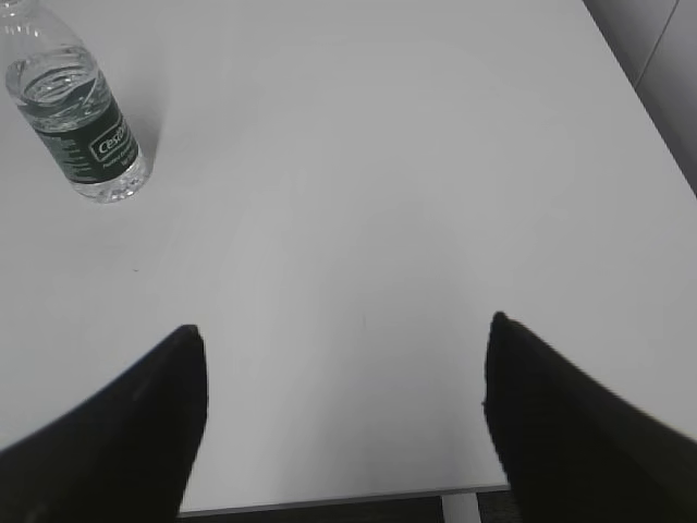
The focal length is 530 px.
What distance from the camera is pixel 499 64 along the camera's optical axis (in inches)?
20.43

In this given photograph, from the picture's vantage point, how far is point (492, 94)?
0.496 meters

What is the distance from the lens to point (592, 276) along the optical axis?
38.1cm

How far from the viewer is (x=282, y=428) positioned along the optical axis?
327mm

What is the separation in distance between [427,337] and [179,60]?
0.379m

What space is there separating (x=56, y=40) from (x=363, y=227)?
0.240 metres

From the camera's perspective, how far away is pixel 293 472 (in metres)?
0.313

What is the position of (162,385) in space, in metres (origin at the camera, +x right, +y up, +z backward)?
(-0.033, -0.025, -0.095)

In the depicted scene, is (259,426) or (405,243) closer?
(259,426)

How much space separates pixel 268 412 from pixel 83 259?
189 millimetres

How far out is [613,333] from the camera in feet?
1.167

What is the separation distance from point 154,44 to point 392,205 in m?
0.323

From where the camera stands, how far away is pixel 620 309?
1.199 feet

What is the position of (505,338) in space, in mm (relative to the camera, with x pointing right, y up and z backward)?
(31, -19, -107)

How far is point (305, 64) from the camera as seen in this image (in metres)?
0.530

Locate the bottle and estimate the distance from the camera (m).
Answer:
[75, 119], 0.364 m

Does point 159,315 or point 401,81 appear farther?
point 401,81

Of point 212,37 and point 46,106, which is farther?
point 212,37
